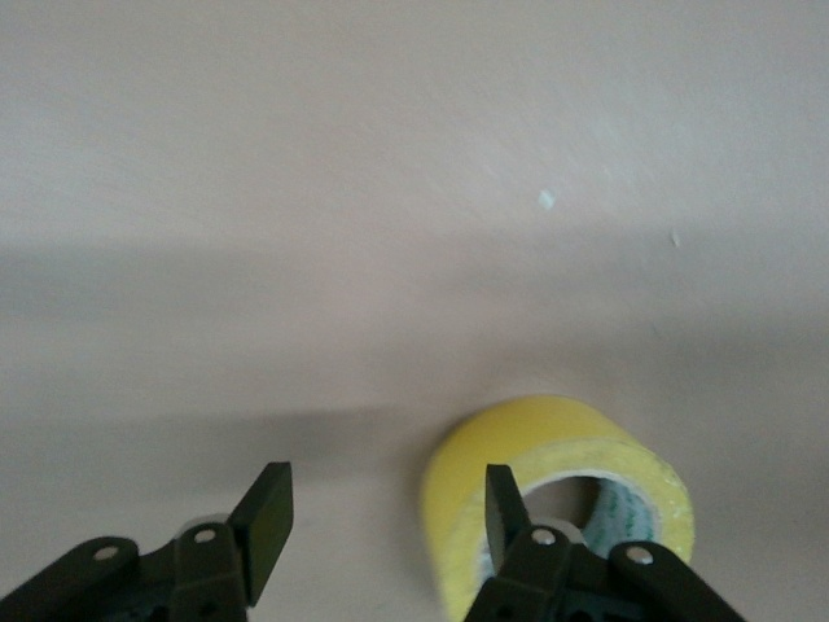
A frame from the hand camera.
gripper pushed 49 millimeters where it points... still short of the tape? Return a boolean. false
Tell me the sideways offset of the tape relative to the end effector. Report lengths in millimeters. Number only. Count left as positive. -61
